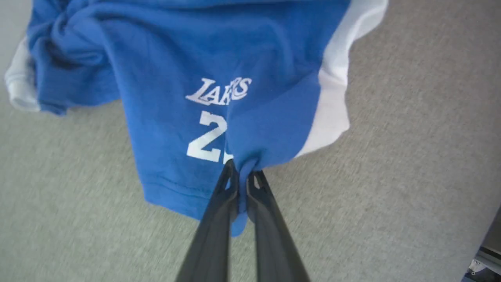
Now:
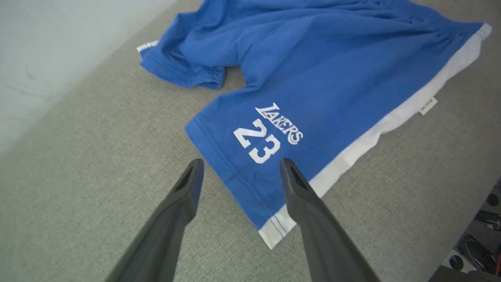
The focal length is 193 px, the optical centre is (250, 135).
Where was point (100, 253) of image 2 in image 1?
out of view
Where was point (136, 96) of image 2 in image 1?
[68, 133]
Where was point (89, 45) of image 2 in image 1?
out of view
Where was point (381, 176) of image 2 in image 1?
[449, 151]
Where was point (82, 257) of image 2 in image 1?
out of view
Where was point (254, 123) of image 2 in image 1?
moved
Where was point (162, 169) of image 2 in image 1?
[157, 234]
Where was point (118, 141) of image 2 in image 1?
[74, 209]
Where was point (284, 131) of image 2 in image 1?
moved
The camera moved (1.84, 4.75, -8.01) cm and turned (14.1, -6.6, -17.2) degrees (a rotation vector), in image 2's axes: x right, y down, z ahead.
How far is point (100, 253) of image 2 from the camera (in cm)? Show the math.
Same point in image 1: out of view, so can't triangulate
Depth: about 19.2 cm
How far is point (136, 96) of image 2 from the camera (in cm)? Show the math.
Same point in image 1: (68, 133)
Lens distortion: too large to triangulate
Depth: about 25.2 cm
